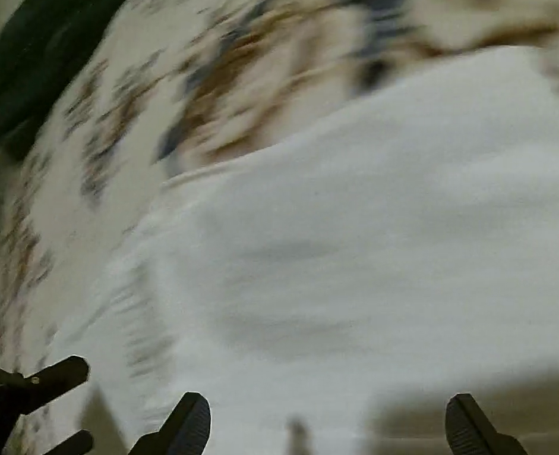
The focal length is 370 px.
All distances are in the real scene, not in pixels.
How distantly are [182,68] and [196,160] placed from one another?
0.174 metres

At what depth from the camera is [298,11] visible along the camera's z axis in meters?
0.288

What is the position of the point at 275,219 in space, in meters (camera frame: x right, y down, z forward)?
(-0.002, -0.004, 0.207)

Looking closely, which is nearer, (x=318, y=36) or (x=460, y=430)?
(x=460, y=430)

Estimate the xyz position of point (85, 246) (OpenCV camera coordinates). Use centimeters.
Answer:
(-28.0, 1.5, 47.5)

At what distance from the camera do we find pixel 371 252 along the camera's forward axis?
0.168m

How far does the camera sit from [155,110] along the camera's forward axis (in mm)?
422

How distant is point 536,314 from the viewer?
0.114 m

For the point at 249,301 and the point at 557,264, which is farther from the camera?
the point at 249,301

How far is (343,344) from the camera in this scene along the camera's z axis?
0.552 ft

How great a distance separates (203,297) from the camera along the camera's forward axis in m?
0.239

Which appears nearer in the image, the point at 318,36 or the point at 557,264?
the point at 557,264

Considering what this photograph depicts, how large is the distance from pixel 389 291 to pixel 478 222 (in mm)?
51

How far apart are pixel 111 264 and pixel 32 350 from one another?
48.0 cm

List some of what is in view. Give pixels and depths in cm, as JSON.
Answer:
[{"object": "white cotton pants", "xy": [389, 266], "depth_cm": 16.1}]

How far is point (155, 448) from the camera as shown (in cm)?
7.4

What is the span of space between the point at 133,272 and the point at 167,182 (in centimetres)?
8.8

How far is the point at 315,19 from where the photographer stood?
10.51 inches
